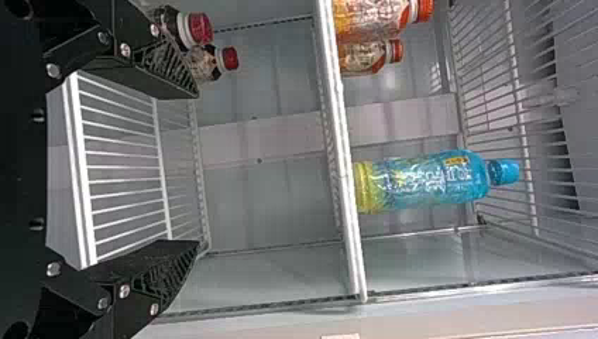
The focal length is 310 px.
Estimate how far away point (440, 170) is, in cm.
35.4
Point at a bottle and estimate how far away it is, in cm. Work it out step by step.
Position in the image: (449, 177)
Opposite edges: (433, 154), (440, 203)
Apparent size = √((440 - 433)² + (203 - 154)²) = 49 px
Real size ≈ 5.9 cm
Depth = focal length × real size / apparent size = 310 × 5.9 / 49 = 37.3 cm
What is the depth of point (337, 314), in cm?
32.5
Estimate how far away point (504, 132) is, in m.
0.616
